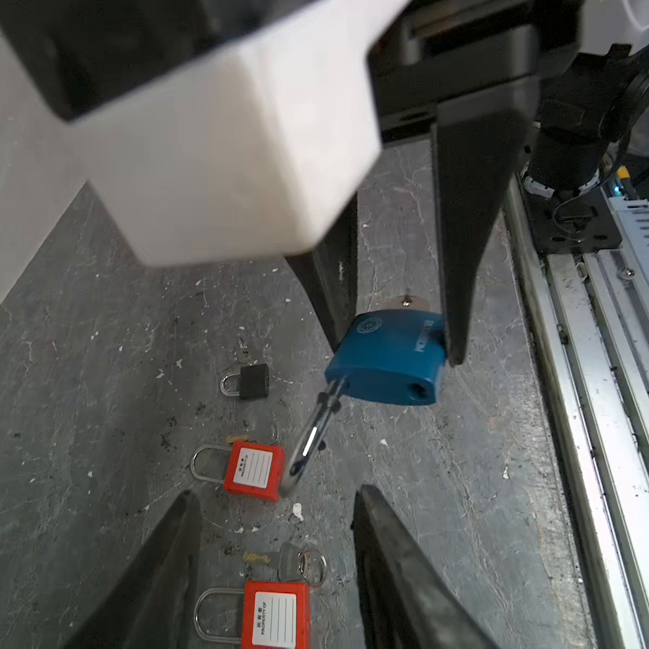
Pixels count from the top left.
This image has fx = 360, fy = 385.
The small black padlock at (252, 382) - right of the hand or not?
no
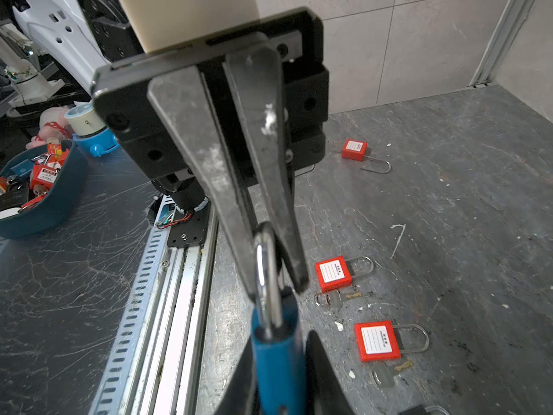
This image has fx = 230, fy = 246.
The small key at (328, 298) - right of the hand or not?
yes
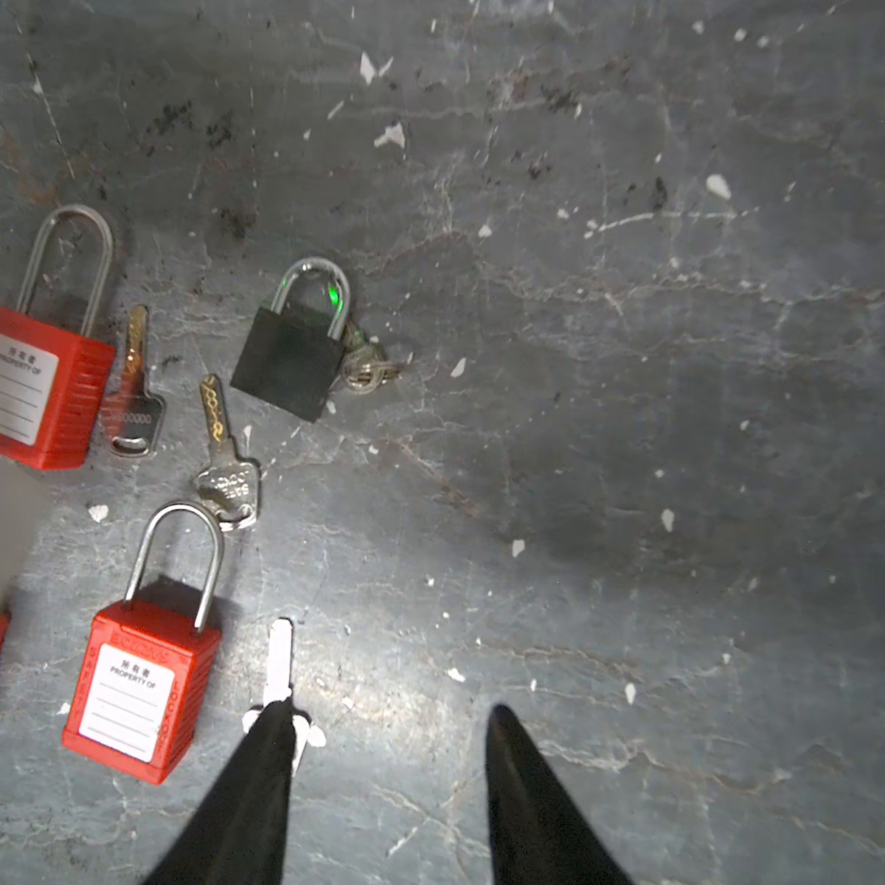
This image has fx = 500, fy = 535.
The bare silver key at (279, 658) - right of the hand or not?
no
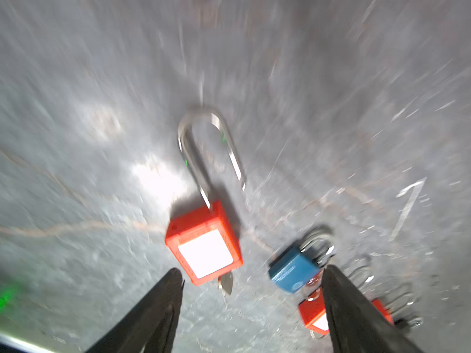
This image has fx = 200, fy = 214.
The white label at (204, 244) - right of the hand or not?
no
